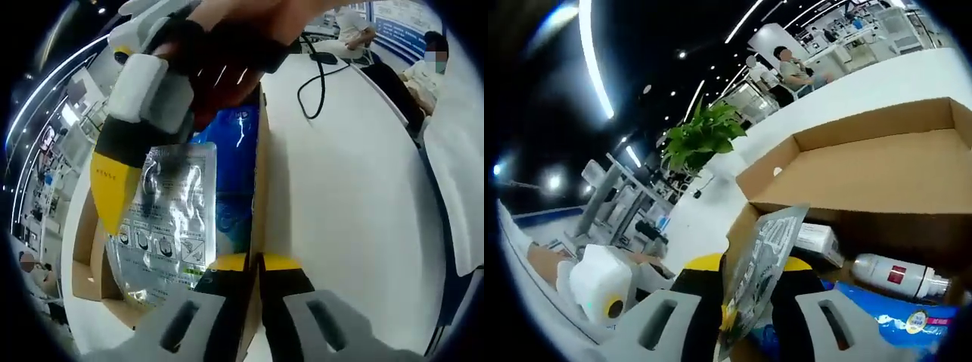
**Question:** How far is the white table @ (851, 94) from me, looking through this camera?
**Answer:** 359 millimetres.

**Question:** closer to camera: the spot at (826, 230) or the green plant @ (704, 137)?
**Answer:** The spot at (826, 230).

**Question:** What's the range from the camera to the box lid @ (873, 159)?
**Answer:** 127 millimetres.

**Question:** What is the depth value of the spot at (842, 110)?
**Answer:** 354 millimetres.

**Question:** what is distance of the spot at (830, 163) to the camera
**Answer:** 179 millimetres.

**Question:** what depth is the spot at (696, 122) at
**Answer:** 551 millimetres.

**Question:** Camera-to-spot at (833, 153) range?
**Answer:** 198 millimetres.

